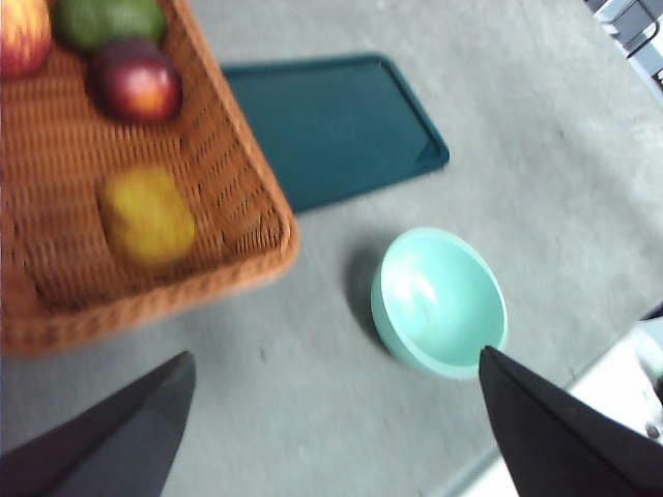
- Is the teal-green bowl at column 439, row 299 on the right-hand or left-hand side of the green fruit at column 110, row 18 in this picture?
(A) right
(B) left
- (A)
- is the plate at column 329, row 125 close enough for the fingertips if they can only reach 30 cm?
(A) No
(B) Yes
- (A)
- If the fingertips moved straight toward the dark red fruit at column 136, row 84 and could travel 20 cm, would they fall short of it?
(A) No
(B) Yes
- (B)
